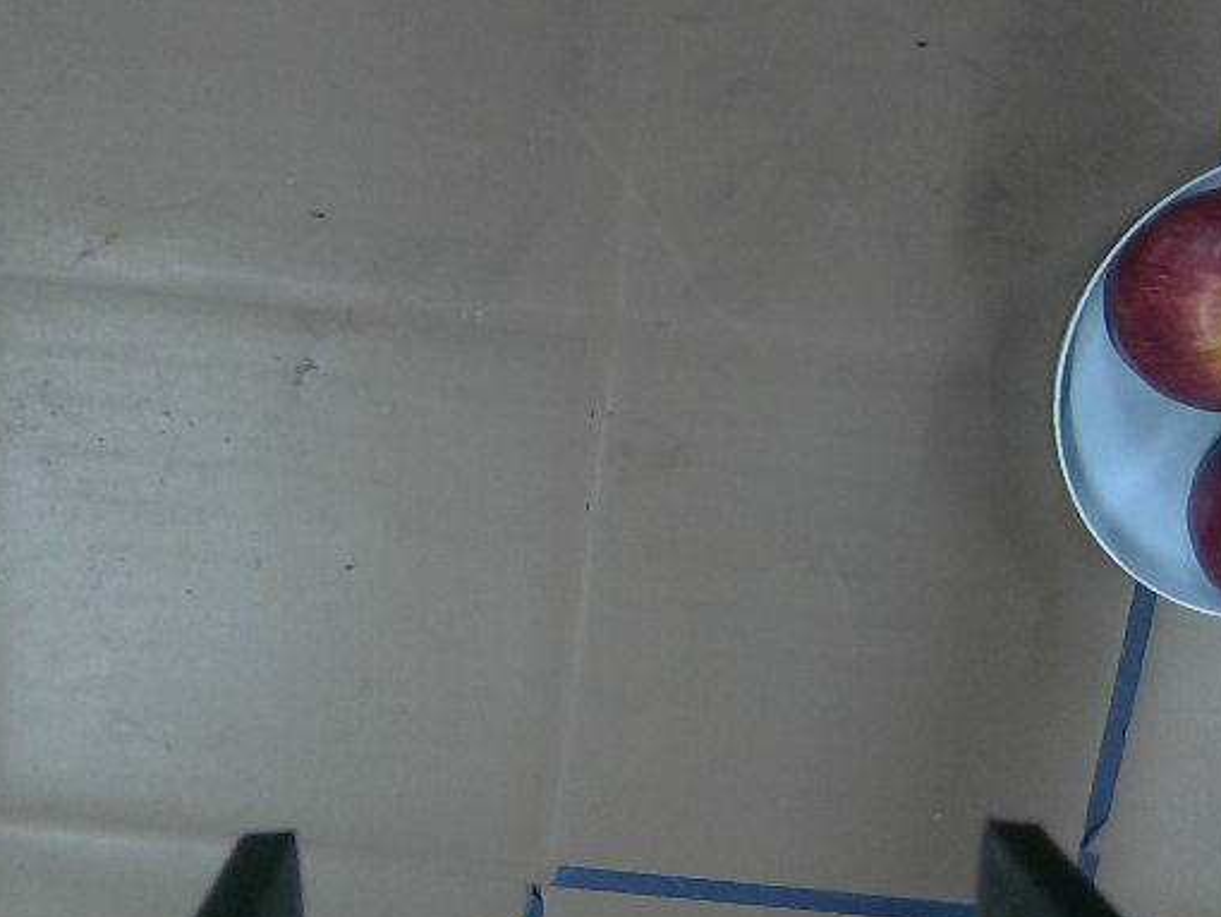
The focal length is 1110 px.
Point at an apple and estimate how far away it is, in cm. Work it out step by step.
Position in the image: (1207, 290)
Edge pixels: (1207, 192), (1207, 408)
Apparent span = 408 - 192 = 216 px
Actual span ≈ 7.5 cm
Distance = focal length × actual span / apparent span = 1110 × 7.5 / 216 = 38.5 cm
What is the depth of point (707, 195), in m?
0.433
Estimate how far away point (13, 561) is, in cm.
45.5
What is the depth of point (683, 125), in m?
0.428
